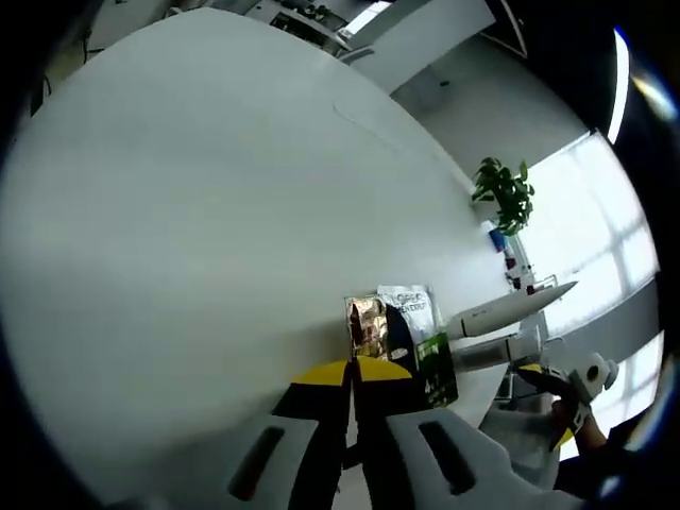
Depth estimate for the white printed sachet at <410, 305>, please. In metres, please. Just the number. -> 0.229
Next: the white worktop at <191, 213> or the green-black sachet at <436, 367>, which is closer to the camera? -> white worktop
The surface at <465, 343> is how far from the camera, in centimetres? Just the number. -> 30.2
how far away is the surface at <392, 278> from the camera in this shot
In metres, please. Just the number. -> 0.234
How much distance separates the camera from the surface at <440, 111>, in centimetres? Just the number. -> 241.3
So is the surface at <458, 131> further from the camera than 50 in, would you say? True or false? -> True.
